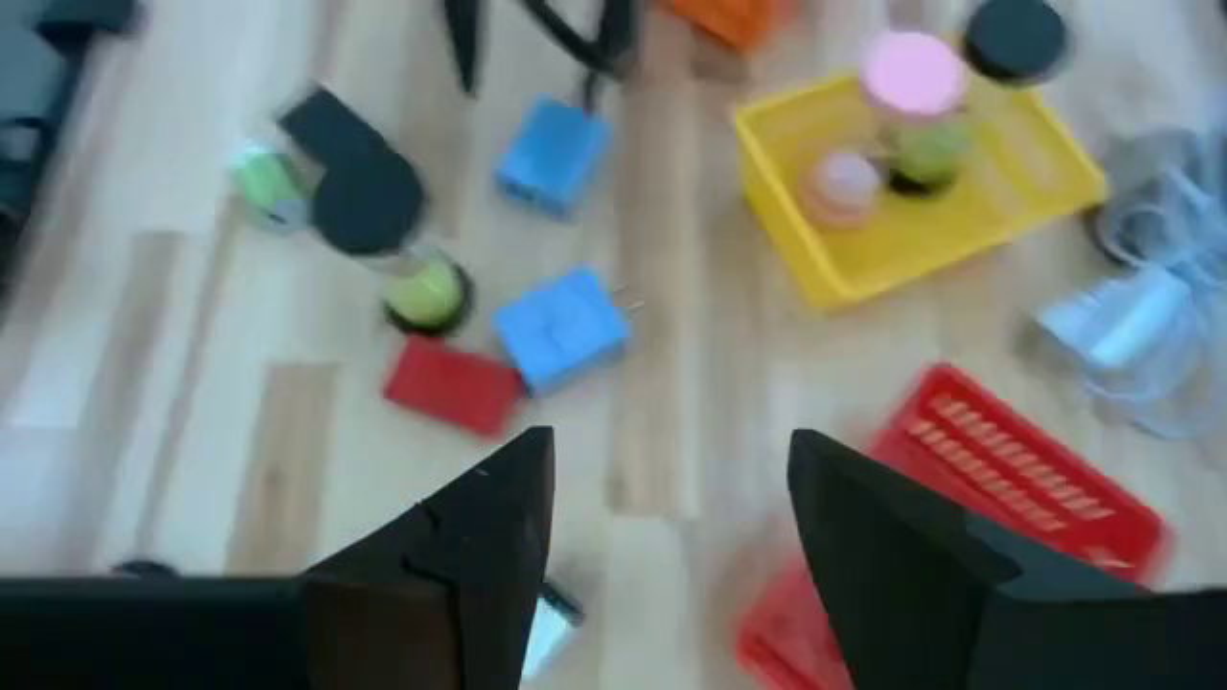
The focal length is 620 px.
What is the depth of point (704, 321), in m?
0.331
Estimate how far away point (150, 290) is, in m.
0.329
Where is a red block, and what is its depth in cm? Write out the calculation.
Position in the image: (457, 386)
Opposite edges: (397, 364), (514, 407)
Size in the image = √((514 - 397)² + (407 - 364)²) = 125 px
True size ≈ 6.2 cm
Distance = focal length × true size / size in the image = 620 × 6.2 / 125 = 30.8 cm
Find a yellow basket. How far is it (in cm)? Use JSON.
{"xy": [1032, 181], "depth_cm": 32.9}
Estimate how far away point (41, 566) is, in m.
0.282
